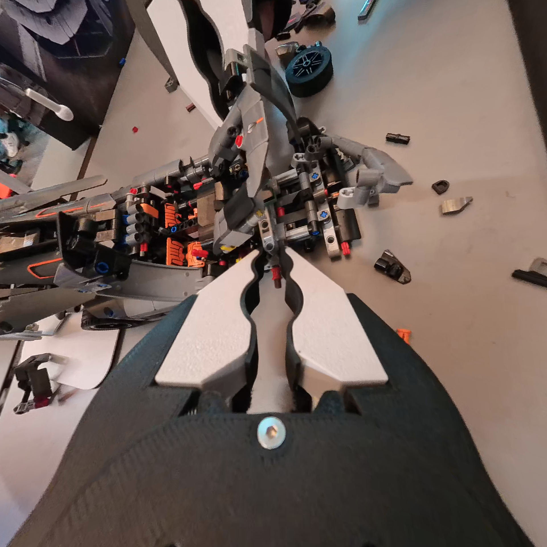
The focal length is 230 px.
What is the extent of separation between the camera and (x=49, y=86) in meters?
0.32

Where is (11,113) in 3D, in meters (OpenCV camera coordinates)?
(-3.102, -1.891, 2.718)

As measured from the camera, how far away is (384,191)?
0.313ft

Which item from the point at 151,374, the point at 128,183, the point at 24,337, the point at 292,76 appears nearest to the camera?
the point at 151,374

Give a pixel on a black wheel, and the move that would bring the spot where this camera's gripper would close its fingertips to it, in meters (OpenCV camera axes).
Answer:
(309, 71), offset (0.033, -0.169, 0.058)

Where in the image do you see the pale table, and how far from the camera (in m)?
(444, 89), 0.167 m

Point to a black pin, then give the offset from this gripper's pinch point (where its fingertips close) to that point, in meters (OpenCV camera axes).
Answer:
(398, 138), offset (0.090, -0.082, 0.014)

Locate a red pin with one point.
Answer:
(275, 271)

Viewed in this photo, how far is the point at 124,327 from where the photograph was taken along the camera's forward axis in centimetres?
21.8

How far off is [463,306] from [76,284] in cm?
19.8

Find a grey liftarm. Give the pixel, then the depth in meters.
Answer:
[267, 234], 0.131 meters

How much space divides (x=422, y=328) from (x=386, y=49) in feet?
0.77

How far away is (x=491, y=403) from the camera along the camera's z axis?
113 millimetres

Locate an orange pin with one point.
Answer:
(404, 336)

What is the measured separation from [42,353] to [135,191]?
0.23m

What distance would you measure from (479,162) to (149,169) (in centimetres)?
32.6

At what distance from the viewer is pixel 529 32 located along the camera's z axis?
5.84 inches

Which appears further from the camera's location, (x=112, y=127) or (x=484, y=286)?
(x=112, y=127)

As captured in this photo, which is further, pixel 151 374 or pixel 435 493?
pixel 151 374

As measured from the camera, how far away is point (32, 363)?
0.777ft

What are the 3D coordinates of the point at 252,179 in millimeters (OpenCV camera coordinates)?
(-9, -42, 103)

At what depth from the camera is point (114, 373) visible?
0.07 meters

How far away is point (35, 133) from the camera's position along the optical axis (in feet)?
8.99
